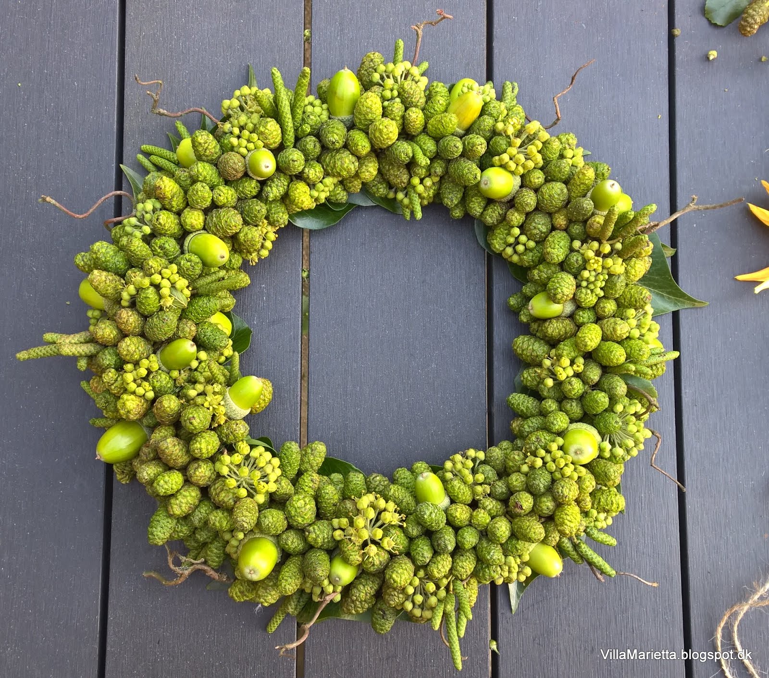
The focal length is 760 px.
**How broad is the round wreath at pixel (307, 489)? I need it in metres.**
0.300

**What size is the green catkin at pixel (283, 108) along its longest edge? I need it in metres.**
0.042

**Judging by the image, how wide do you think the yellow-green acorn at pixel (343, 94) is? I need it in metres.**
0.018

**Longest side of the yellow-green acorn at pixel (343, 94) — how long? I need it in metres.**
0.027

